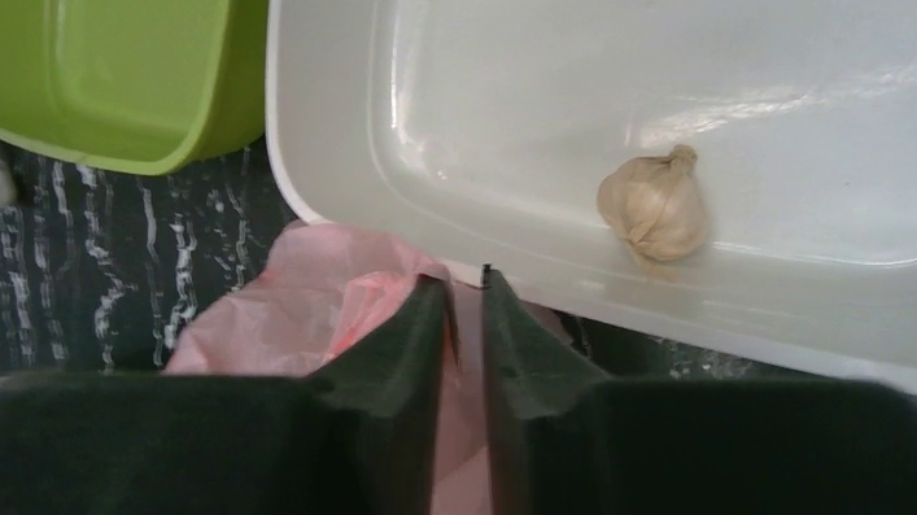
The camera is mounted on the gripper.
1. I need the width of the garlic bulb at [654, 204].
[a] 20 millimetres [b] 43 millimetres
b
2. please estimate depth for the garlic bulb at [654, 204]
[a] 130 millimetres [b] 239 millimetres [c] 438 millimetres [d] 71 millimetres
b
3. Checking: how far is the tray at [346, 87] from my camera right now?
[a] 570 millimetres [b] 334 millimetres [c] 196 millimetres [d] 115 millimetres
b
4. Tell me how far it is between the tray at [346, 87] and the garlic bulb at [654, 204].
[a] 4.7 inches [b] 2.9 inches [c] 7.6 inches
c
